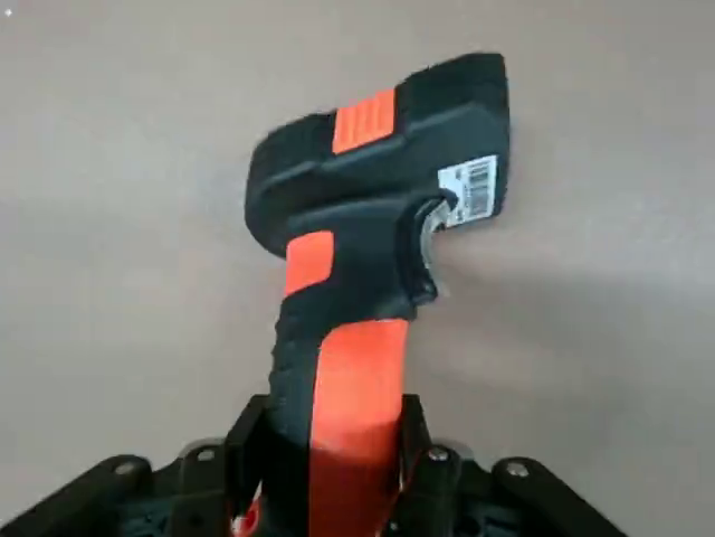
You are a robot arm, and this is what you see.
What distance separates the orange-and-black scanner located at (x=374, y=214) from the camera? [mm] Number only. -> 126
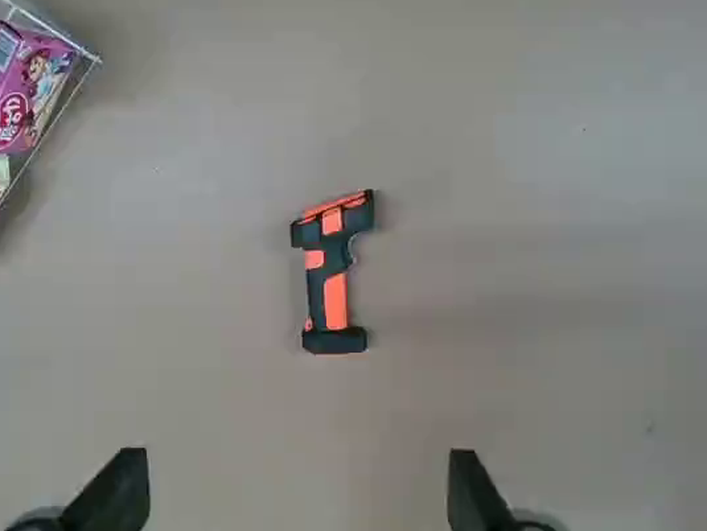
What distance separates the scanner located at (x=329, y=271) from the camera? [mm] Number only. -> 596
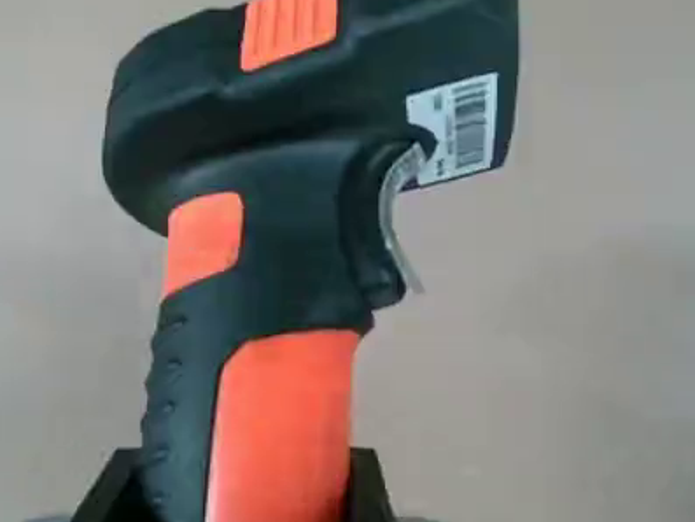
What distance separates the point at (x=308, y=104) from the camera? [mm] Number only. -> 120
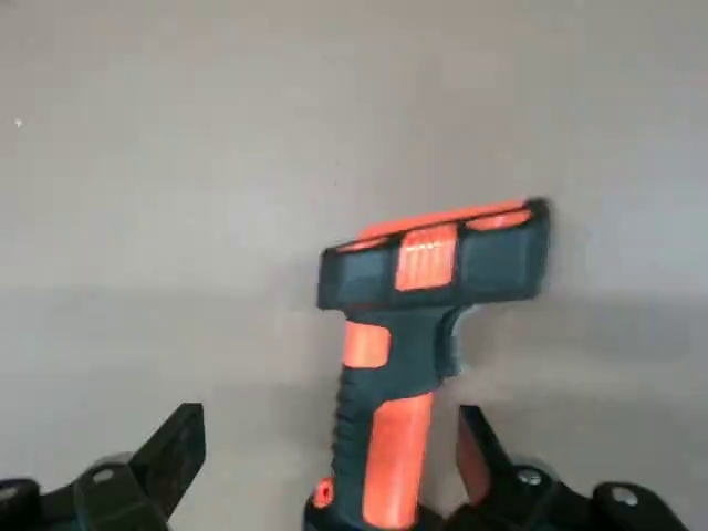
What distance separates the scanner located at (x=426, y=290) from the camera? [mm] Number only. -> 168
